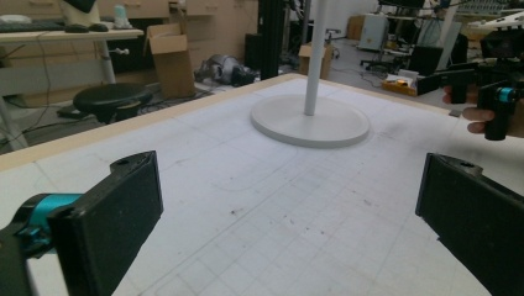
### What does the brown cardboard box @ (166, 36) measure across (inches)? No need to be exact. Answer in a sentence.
Width-wise, the brown cardboard box @ (166, 36) comes in at 11 inches.

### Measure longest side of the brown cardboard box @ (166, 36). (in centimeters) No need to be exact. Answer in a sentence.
The longest measurement of the brown cardboard box @ (166, 36) is around 66 centimeters.

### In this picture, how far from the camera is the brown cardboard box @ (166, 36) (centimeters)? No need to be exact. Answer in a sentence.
The brown cardboard box @ (166, 36) lies at roughly 199 centimeters from the camera.

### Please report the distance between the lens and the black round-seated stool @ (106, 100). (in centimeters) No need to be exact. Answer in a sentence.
Seen from the camera, the black round-seated stool @ (106, 100) lies at a depth of 107 centimeters.

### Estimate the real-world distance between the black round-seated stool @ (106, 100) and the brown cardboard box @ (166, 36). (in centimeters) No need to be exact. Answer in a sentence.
distance from the black round-seated stool @ (106, 100) to the brown cardboard box @ (166, 36) is roughly 113 centimeters

